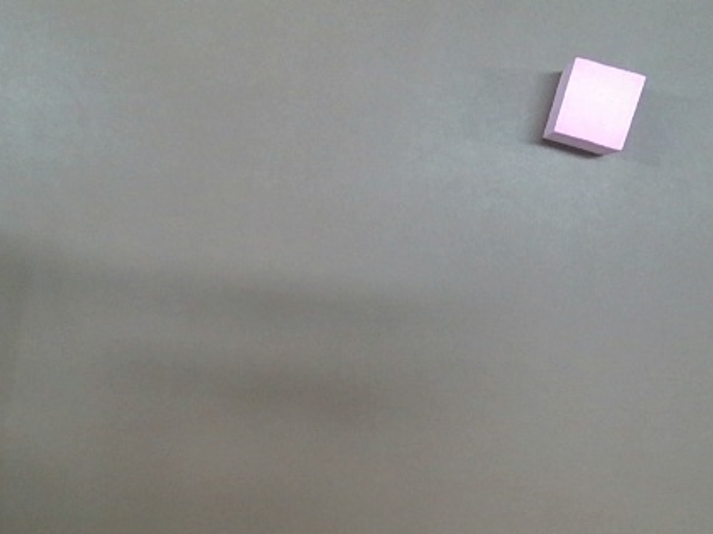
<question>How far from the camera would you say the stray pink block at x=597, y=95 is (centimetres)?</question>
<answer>53.7 cm.</answer>
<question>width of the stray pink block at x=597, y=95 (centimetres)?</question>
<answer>6.5 cm.</answer>
